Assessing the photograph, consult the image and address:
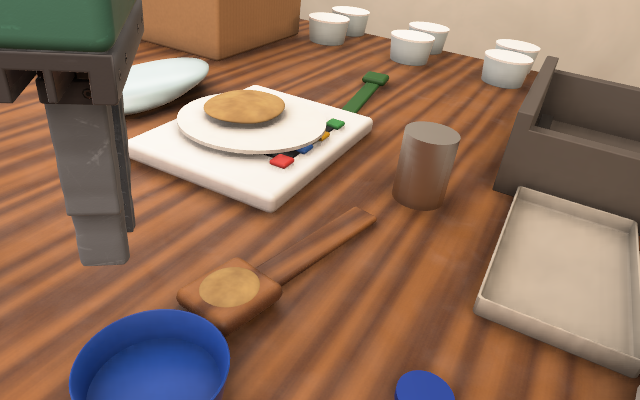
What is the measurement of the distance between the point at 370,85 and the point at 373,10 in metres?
1.359

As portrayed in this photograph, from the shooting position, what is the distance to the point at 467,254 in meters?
0.536

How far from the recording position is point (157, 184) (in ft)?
1.950

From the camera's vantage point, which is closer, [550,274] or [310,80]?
[550,274]

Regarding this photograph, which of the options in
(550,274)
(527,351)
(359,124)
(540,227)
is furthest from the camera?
(359,124)

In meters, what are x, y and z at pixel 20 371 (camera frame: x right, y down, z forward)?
(-0.219, 0.126, 0.360)

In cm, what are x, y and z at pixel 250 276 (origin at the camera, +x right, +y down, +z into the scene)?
(-6.2, 6.8, 43.5)

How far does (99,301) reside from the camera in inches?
16.74

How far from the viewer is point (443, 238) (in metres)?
0.558

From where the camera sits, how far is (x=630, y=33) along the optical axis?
1.770 m

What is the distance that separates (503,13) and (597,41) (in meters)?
0.359

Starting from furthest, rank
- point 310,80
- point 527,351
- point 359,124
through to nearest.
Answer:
point 310,80 → point 359,124 → point 527,351

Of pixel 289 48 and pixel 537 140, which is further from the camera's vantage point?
pixel 289 48

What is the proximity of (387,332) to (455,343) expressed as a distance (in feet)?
0.194

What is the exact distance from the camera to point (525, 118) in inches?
23.80

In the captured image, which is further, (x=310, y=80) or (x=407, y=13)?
(x=407, y=13)

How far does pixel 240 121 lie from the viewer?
0.657 metres

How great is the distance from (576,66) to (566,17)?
189 mm

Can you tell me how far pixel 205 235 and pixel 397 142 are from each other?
37.0 cm

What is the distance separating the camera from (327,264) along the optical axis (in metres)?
0.498

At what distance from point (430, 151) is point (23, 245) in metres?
0.435

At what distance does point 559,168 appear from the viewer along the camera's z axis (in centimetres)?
61.1

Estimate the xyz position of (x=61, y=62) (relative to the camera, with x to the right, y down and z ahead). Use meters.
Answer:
(-0.093, -0.050, 0.177)
